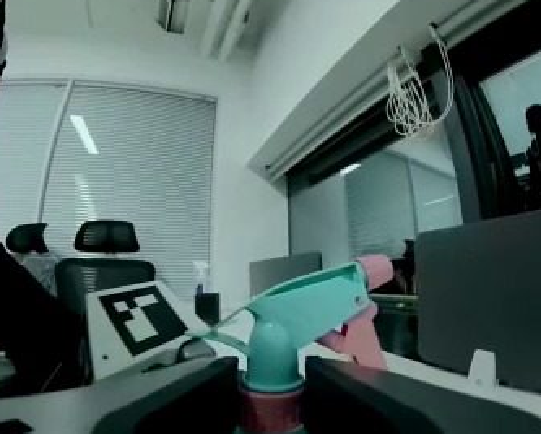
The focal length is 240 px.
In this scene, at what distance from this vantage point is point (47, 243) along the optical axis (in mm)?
1239

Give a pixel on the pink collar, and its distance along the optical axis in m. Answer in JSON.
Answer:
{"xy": [270, 413], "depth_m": 0.083}

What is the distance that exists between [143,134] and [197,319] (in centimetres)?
181.9

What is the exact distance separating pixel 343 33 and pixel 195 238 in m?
1.434

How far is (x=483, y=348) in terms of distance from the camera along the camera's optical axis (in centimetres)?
26.5

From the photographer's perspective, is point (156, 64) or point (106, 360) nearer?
point (106, 360)

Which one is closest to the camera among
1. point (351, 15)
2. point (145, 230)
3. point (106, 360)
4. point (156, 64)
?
point (106, 360)

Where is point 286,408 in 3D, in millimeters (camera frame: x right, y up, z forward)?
(7, -80, 85)

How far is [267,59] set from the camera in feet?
5.583

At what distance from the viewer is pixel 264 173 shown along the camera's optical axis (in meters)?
1.908

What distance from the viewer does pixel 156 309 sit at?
0.535 feet

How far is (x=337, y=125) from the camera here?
3.905 ft

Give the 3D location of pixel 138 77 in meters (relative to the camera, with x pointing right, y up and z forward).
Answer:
(-1.020, 1.110, 1.675)

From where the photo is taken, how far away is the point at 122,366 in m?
0.112

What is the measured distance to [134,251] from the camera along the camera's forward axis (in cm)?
122.8

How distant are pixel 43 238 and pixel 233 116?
5.136 feet

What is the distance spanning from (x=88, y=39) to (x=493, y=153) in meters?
2.729

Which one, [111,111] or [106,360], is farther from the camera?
[111,111]
